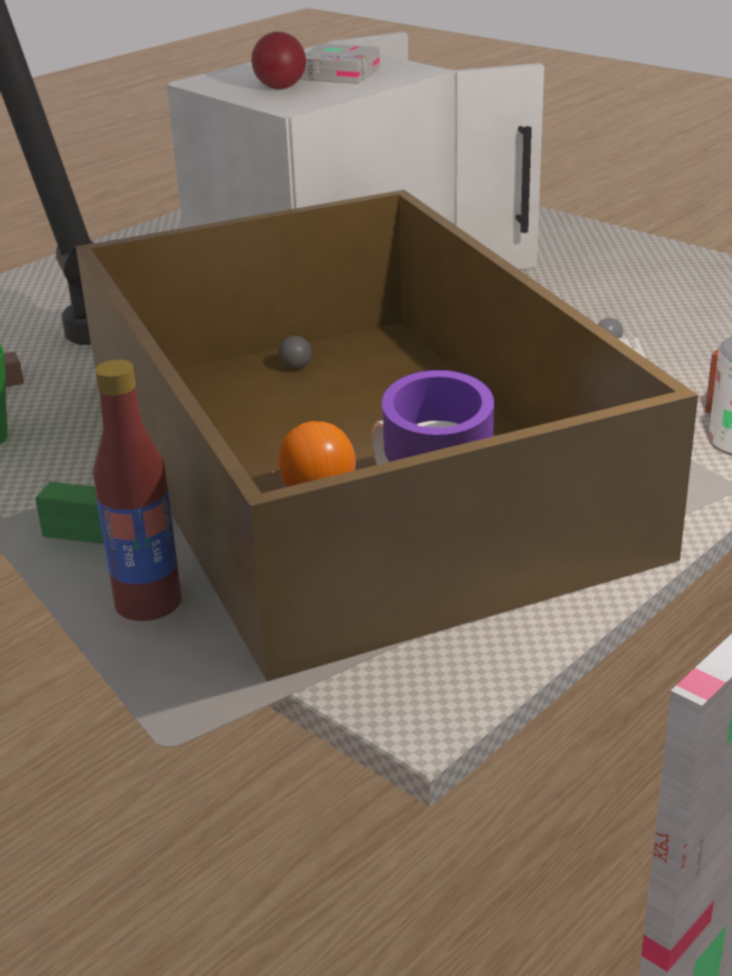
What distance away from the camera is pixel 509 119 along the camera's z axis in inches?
66.74

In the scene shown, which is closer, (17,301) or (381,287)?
(381,287)

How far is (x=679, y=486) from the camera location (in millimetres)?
1161

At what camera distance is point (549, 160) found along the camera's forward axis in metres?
4.743

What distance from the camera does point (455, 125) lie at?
5.554 feet

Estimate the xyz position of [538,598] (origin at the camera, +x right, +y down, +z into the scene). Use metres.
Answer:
(0.151, 0.096, 1.158)

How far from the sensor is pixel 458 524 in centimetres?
108.1

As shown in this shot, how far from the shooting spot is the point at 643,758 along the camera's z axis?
83.59 inches

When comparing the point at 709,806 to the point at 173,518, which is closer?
the point at 709,806

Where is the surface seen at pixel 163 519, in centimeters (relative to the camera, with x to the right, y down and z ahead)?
(-17.1, 2.7, 111.8)

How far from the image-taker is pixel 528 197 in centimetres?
171.8

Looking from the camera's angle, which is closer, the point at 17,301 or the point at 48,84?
the point at 17,301

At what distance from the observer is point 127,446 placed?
1077 mm

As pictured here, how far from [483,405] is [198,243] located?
1.724 ft

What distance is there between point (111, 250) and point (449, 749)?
742mm

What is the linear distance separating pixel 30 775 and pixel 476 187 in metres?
1.170

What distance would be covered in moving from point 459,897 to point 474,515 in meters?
0.989
